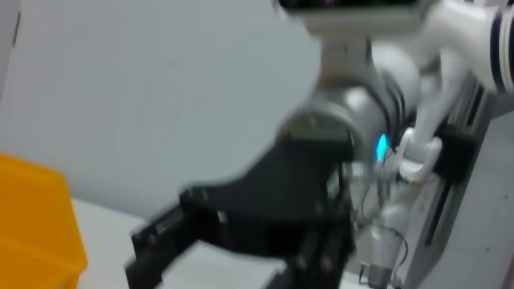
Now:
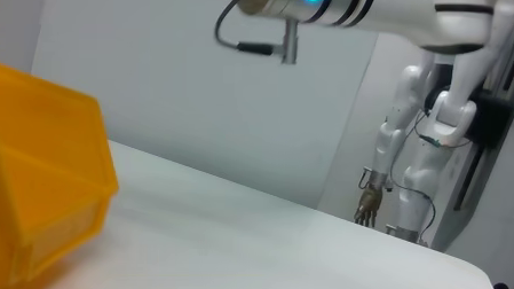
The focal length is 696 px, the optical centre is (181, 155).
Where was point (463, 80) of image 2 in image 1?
[427, 117]
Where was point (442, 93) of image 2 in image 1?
[408, 130]
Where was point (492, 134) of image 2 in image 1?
[459, 169]
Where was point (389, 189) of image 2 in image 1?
[361, 226]
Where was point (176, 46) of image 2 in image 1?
[143, 103]
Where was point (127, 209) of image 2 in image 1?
[97, 278]
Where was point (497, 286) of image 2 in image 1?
out of view
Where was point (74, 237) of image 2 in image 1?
out of view
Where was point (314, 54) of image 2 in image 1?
[281, 107]
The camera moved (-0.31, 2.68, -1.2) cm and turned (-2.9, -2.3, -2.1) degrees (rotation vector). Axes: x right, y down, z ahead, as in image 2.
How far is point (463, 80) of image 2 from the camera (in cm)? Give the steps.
Same point in image 1: (427, 117)
Lens distortion: small
Without the rotation = (427, 117) rotated by (2.9, 2.3, 2.1) degrees = (462, 90)
Disparity in y = 90 − 80 = 10 px
Pixels from centre = 90 − 155 = -65 px
Depth = (focal length × move down − pixels from centre × move ahead) / disparity = (696 × 2.68 − (-65) × (-1.2)) / 10 = (1865.28 − 78) / 10 = 1787.28 / 10 = 178.7 cm
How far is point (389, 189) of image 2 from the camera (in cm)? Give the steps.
Same point in image 1: (361, 226)
Lens distortion: small
Without the rotation = (361, 226) rotated by (2.9, 2.3, 2.1) degrees = (388, 198)
Disparity in y = 198 − 189 = 9 px, too small to triangulate
Depth ≈ 238.4 cm
